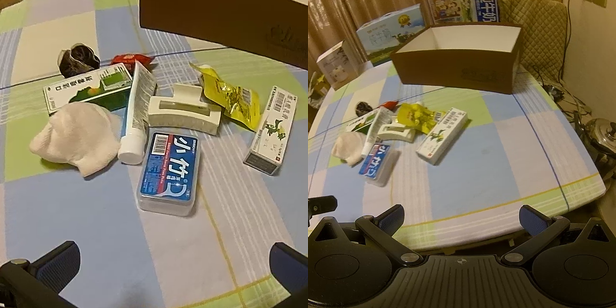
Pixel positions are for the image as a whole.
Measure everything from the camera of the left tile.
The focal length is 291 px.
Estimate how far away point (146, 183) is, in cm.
28.0
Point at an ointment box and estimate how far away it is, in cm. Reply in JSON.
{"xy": [270, 130], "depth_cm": 33.0}
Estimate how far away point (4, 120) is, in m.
0.346
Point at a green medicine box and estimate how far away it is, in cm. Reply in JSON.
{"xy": [87, 90], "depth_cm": 33.9}
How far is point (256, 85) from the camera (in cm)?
41.0
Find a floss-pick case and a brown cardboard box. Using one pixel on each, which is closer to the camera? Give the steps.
Floss-pick case: pixel (169, 173), depth ~ 28.5 cm
Brown cardboard box: pixel (240, 11), depth ~ 38.8 cm
Depths: 28.5 < 38.8
Answer: floss-pick case
